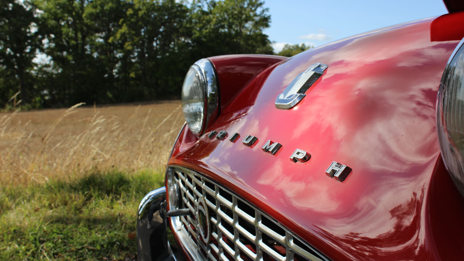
Which of the hood ornament or the headlight lens at (x=200, y=96) is the shorter distance from the camera? hood ornament
How long do you think the grille badge is in centimeters? Number only. 9.4
Looking at this photo, what's the depth of the grille badge in centimeters? Number only. 73.3
Distance between the chrome trim at (x=209, y=91) and the grille badge at (x=203, y=220) please
Give it in centimeters. Number only. 29.2
